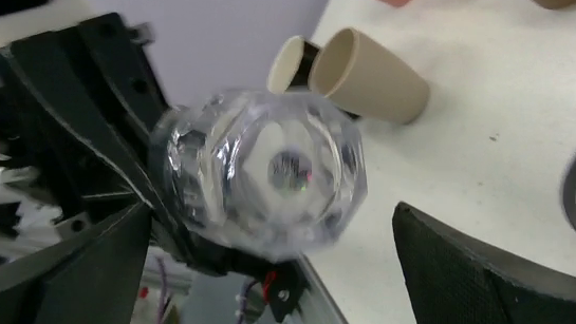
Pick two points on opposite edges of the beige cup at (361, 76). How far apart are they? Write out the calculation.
Real span ≈ 12.3 cm
Opposite edges: (319, 50), (420, 113)
Apparent span = √((420 - 319)² + (113 - 50)²) = 119 px
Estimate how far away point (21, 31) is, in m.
0.191
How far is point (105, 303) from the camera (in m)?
0.109
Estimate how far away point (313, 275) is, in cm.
50.6
